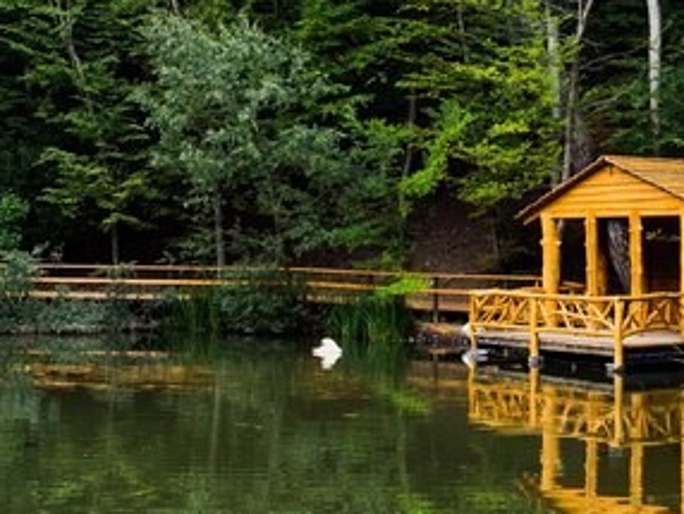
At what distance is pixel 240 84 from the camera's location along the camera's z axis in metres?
20.7

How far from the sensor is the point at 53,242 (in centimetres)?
2558

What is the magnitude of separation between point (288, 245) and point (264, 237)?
1805 millimetres

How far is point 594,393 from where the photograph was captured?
14165 millimetres

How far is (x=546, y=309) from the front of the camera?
16.8 meters

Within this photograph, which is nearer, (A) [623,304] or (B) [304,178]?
(A) [623,304]

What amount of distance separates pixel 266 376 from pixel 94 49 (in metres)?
13.0

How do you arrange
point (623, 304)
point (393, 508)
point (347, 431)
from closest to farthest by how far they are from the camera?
point (393, 508)
point (347, 431)
point (623, 304)

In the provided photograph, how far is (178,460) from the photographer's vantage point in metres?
9.68

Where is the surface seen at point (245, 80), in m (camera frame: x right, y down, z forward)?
(-1.75, -3.20, 20.87)

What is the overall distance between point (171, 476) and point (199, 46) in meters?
12.9

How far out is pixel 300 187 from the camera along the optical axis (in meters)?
23.0

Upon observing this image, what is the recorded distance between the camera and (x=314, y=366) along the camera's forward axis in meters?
16.8

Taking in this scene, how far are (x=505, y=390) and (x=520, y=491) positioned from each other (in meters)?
5.93

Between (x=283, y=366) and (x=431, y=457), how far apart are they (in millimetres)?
6993

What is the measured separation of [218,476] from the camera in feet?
29.7

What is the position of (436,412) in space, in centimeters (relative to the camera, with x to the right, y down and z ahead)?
(99, 163, 1242)

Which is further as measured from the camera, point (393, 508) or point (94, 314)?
point (94, 314)

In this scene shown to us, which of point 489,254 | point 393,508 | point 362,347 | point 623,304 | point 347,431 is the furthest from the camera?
point 489,254

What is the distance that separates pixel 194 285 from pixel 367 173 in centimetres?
380

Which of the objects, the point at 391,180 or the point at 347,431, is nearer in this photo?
the point at 347,431

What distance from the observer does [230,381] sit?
15.0 metres

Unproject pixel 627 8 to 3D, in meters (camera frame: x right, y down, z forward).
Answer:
(5.84, -5.08, 23.55)
